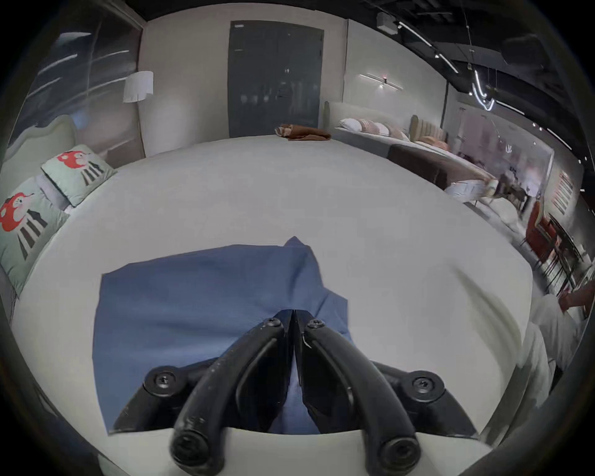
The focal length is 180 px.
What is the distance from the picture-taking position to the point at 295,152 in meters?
0.626

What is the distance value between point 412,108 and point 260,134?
3475 mm

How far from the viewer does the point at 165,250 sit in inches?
7.83

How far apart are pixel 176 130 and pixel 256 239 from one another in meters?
2.786

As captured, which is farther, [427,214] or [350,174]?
[350,174]

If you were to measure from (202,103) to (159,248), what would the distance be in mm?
2711

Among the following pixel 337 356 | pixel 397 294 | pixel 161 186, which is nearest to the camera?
pixel 337 356

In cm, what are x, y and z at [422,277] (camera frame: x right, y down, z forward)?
(16.0, 5.1, 18.7)

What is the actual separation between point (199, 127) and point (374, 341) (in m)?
2.893

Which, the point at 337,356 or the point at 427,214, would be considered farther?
the point at 427,214

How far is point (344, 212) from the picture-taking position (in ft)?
0.950

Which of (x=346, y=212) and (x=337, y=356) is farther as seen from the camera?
(x=346, y=212)

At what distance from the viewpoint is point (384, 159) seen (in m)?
0.696

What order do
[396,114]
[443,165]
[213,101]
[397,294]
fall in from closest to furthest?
1. [397,294]
2. [443,165]
3. [213,101]
4. [396,114]

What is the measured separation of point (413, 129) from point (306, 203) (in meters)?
4.572

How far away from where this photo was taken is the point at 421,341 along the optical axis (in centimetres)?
12.5

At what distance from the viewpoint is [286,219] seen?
0.866 ft

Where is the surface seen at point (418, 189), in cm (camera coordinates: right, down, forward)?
(35.6, -14.3, 43.2)

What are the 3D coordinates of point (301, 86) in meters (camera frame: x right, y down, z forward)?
(0.050, -2.350, 2.089)

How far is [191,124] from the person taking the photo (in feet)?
6.176

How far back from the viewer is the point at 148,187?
383 millimetres

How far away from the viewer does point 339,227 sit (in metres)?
0.255

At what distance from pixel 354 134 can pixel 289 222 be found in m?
2.359
